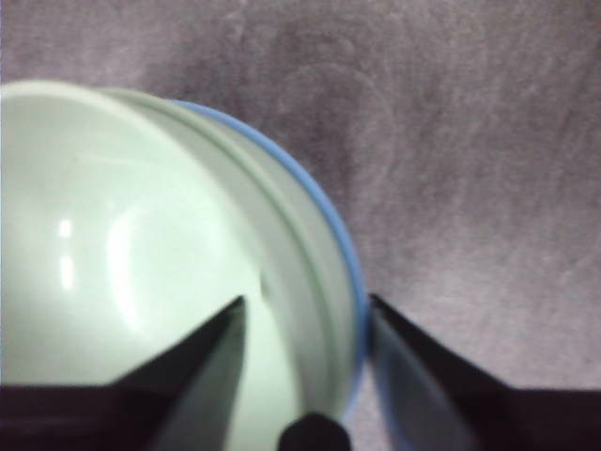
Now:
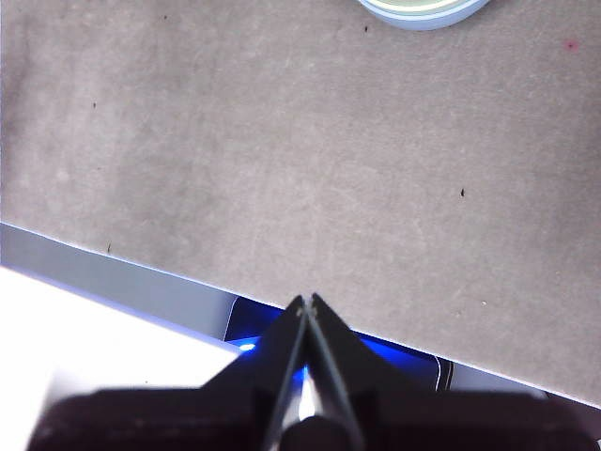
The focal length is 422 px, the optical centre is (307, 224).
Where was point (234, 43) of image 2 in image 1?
out of view
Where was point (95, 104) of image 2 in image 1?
out of view
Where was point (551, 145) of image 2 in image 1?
out of view
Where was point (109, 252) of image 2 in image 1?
out of view
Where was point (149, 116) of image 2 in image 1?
out of view
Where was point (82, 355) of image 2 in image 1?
out of view
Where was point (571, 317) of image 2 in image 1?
out of view
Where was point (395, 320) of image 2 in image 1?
out of view
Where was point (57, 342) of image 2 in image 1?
out of view
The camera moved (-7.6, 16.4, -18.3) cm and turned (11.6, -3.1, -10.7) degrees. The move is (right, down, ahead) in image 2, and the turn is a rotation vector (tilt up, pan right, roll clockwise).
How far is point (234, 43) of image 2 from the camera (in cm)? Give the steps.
In image 1: out of view, so can't triangulate
Depth by eye ≈ 41.0 cm
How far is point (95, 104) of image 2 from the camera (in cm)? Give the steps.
In image 1: out of view, so can't triangulate
Depth by eye ≈ 46.1 cm
